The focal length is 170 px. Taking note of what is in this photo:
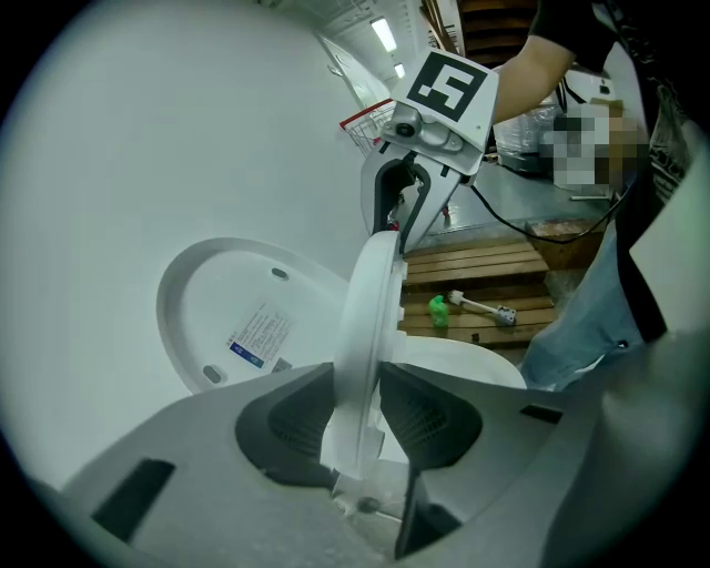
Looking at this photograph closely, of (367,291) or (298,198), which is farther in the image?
(298,198)

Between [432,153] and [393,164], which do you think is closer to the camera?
[432,153]

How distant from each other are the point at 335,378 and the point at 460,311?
3.130 feet

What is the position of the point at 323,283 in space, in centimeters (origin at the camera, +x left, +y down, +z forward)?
(9.3, 0.6, 46.5)

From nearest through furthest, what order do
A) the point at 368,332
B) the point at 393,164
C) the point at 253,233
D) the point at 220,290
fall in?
the point at 368,332 → the point at 393,164 → the point at 220,290 → the point at 253,233

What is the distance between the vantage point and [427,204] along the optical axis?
144mm

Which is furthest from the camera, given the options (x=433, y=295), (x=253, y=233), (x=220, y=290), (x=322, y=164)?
(x=433, y=295)

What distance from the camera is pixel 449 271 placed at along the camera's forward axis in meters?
0.952

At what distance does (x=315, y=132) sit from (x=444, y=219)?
980 millimetres

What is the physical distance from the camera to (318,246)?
2.082 ft

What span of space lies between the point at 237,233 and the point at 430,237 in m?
1.146

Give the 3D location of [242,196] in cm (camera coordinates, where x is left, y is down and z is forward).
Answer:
(31.5, -23.3, 38.5)

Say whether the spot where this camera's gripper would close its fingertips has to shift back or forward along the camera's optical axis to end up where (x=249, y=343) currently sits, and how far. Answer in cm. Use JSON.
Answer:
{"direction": "forward", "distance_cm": 19.5}

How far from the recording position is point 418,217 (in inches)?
6.01

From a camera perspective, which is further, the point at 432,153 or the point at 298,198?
the point at 298,198

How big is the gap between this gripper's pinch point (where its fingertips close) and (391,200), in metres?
0.176

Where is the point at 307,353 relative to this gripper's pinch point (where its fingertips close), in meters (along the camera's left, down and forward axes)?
(0.132, 0.131, 0.291)

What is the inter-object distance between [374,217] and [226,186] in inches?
17.24

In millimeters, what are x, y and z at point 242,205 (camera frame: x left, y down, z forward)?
(311, -206, 386)

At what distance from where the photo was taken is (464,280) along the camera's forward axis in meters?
0.876

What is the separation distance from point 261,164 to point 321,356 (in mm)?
611

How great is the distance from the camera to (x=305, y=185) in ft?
1.942

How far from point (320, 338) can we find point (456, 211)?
122.0cm

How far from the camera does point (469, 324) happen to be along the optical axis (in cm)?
76.5

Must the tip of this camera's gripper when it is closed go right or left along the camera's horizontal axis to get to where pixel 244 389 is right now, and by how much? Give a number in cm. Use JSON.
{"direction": "left", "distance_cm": 5.0}

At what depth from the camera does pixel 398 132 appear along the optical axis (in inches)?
5.07

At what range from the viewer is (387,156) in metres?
0.151
